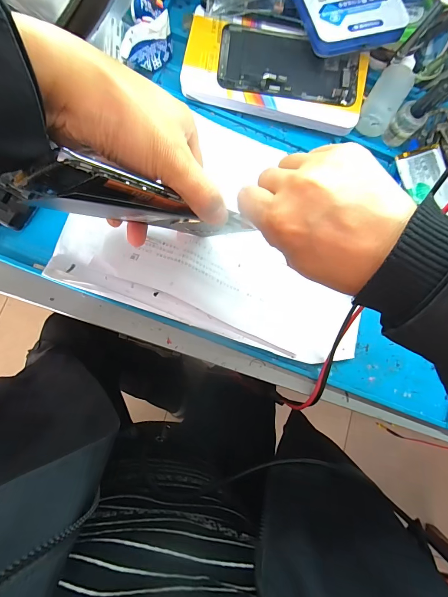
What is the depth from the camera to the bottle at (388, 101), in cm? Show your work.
Edges: (412, 54), (362, 135)
Actual size across the line of sight ≈ 9.9 cm
Size in the image = √((412 − 362)² + (135 − 54)²) = 95 px
Focal length ≈ 320 px
Depth = focal length × actual size / size in the image = 320 × 9.9 / 95 = 33.3 cm
